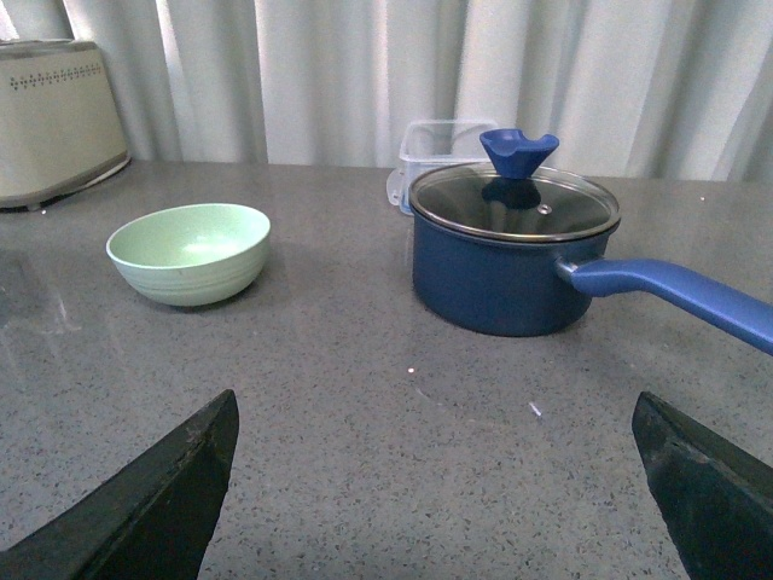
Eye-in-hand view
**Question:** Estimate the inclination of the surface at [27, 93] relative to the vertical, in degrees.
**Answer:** 0°

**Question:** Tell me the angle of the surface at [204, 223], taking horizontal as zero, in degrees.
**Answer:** 75°

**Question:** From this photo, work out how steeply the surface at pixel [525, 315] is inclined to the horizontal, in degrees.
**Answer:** 86°

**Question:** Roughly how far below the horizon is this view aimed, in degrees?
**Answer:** 31°

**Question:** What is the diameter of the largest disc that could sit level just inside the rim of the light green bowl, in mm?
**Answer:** 121 millimeters

